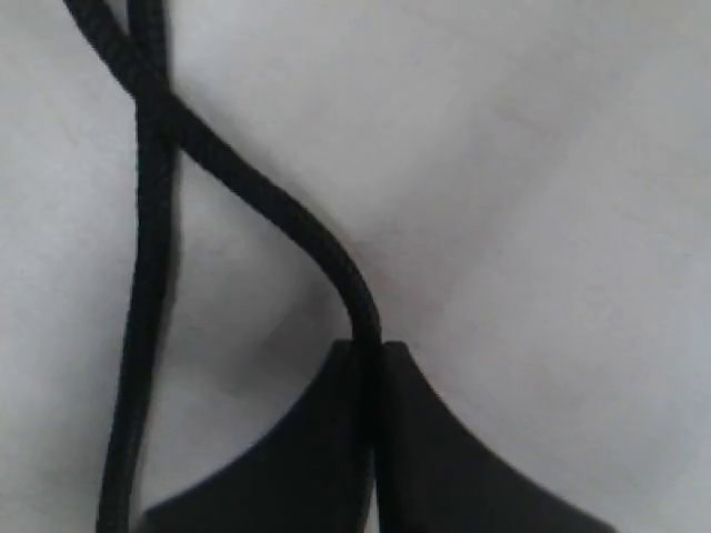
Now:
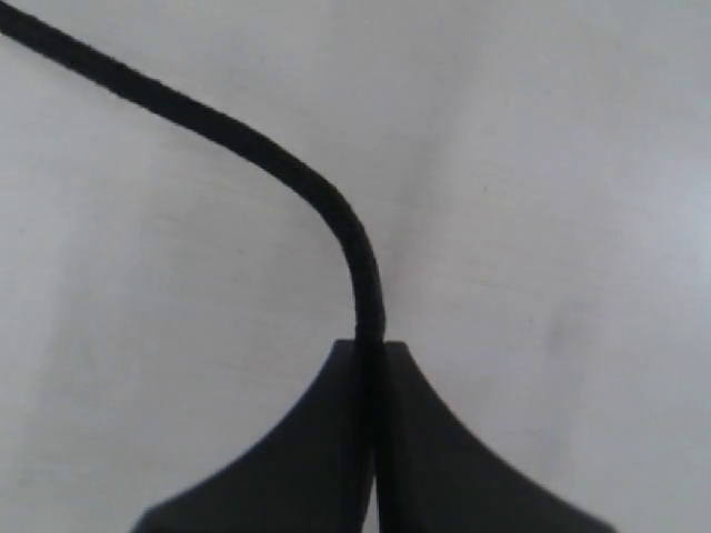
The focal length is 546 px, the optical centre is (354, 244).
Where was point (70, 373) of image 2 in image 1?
[652, 400]
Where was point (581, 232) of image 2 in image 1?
out of view
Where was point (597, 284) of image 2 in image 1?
out of view
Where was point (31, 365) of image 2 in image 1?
[628, 378]
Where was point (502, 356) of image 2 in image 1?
out of view
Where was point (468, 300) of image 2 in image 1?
out of view
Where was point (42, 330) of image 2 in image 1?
[655, 348]
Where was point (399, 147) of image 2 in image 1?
out of view
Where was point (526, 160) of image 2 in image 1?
out of view
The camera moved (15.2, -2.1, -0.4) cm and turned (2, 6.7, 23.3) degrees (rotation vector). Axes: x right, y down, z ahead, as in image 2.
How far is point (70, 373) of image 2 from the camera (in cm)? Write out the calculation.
Same point in image 1: (652, 400)
Lens distortion: small
Without the rotation = (652, 400) rotated by (-2, -6.7, -23.3) degrees = (615, 298)
Parallax in x = 615 - 70 = 545 px
Pixels from centre = 615 - 354 = 261 px
Depth = (focal length × move right - pixels from centre × move ahead) / parallax = (546 × 15.2 - 261 × (-0.4)) / 545 = (8299.2 - (-104.4)) / 545 = 8403.6 / 545 = 15.4 cm
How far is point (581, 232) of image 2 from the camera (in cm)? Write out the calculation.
Same point in image 1: out of view, so can't triangulate
Depth ≈ 21.3 cm
